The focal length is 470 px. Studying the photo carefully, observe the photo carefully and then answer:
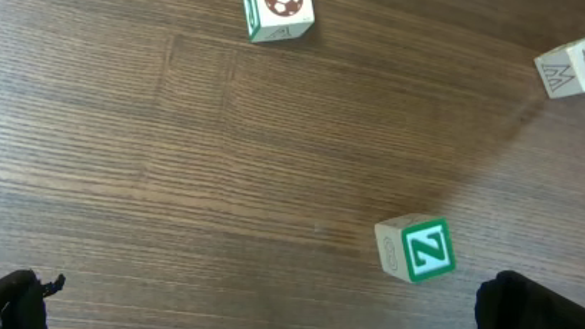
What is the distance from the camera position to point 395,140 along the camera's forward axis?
29.0cm

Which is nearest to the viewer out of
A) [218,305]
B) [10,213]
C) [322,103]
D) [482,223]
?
[10,213]

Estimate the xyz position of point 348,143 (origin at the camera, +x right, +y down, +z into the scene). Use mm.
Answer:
(33, -13, 281)

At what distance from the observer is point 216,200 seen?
25.8cm

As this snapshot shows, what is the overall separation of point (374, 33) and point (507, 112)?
0.106 m

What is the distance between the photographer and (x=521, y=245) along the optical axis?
12.32 inches

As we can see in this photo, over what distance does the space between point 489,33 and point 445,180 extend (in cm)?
10.6

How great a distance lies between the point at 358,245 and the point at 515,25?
0.188 metres

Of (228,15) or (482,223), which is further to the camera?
(482,223)

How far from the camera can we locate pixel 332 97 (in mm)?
280

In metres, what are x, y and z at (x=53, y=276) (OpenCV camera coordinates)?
(-0.121, 0.057, 0.233)

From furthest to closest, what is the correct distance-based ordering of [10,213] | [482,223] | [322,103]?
[482,223], [322,103], [10,213]

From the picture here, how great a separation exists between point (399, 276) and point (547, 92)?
0.171m

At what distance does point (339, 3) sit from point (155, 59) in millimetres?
118

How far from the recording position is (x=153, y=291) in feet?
0.809

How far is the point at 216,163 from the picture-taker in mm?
258

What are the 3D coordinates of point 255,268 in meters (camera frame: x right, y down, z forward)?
(-0.021, 0.057, 0.262)

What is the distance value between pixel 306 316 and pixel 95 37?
19.4 centimetres

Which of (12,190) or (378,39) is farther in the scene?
(378,39)

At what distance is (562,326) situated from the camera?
0.252 feet

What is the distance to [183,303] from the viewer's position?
251 millimetres

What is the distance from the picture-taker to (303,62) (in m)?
0.275

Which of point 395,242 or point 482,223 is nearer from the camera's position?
point 395,242
